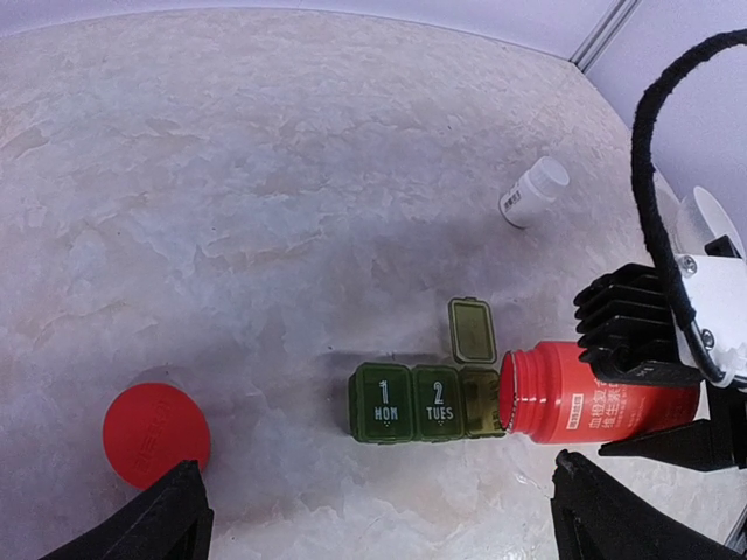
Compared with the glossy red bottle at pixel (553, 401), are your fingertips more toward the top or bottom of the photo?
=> Bottom
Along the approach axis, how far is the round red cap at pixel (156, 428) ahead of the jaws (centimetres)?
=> Around 5.2 cm
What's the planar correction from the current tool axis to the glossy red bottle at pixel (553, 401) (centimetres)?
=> Right: 8.0 cm; down: 3.7 cm
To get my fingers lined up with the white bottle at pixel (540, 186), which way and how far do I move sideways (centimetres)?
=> Right: 12.6 cm
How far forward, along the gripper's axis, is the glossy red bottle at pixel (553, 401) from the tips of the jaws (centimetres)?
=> Around 6.5 cm
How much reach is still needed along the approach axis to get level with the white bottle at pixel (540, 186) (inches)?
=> Around 9.0 in
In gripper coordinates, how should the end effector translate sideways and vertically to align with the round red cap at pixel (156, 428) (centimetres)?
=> Left: 9.8 cm; down: 4.2 cm
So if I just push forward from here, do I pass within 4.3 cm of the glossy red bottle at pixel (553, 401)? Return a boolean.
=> False
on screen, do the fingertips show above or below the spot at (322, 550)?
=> Above
